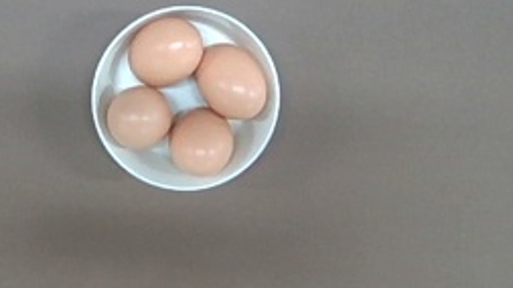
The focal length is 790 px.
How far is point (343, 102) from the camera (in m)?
0.546
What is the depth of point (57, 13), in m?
0.533
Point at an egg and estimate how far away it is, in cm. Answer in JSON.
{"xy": [165, 53], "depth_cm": 49.2}
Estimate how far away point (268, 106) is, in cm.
50.6
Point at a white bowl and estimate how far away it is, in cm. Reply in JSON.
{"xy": [151, 165], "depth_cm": 51.4}
